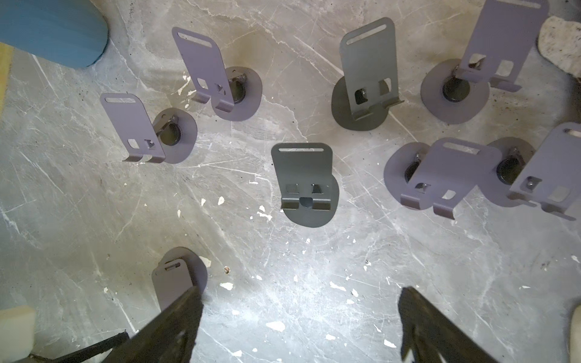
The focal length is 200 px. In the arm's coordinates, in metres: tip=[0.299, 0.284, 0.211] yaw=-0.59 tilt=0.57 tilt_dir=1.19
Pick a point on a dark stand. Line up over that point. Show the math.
Dark stand: at (303, 175)
Going straight down, the gripper lands at: (316, 234)
Error right in the picture ~ -0.010 m
Error up in the picture ~ 0.068 m
Picture right, in the arm's axes = (cos(yaw), sin(yaw)) = (cos(-0.59), sin(-0.59)) = (0.831, -0.556)
Picture up, in the arm's axes = (-sin(yaw), cos(yaw)) = (0.556, 0.831)
Move = error right * picture right + error up * picture up = -0.010 * (0.831, -0.556) + 0.068 * (0.556, 0.831) = (0.029, 0.062) m
New position = tip + move = (0.299, 0.284) + (0.029, 0.062) = (0.328, 0.346) m
Distance to move = sqrt(0.029**2 + 0.062**2) = 0.068 m
Lined up before the move (within 0.02 m)? 0.068 >= 0.02, so no
